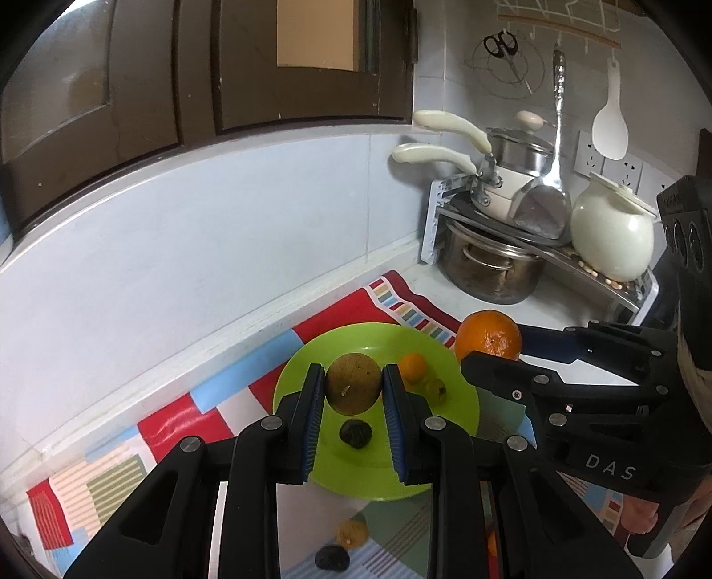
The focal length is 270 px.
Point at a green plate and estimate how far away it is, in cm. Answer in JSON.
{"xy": [364, 473], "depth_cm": 21.8}
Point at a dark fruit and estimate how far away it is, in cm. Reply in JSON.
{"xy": [354, 431], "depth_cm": 23.6}
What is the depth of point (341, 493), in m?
0.197
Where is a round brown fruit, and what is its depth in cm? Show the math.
Pixel: (352, 374)
Edges: (353, 352), (353, 415)
Size in pixels = 415 − 352 = 63 px
Actual size ≈ 2.7 cm
Distance = focal length × actual size / size in pixels = 270 × 2.7 / 63 = 11.6 cm
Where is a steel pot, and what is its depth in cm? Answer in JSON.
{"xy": [498, 272], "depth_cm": 38.5}
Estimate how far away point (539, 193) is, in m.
0.299
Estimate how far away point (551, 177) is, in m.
0.283
